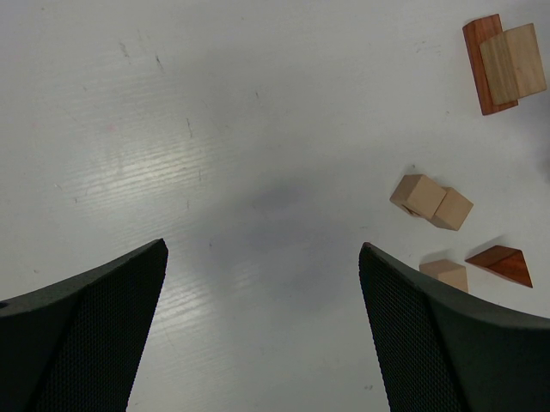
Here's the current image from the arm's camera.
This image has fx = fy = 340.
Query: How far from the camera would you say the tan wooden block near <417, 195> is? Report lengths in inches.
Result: Around 11.6in
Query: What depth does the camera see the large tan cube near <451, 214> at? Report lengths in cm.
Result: Around 30.3cm
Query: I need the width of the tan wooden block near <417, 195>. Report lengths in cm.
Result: Around 3.9cm
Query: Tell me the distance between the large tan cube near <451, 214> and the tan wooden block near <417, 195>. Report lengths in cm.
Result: Around 3.9cm
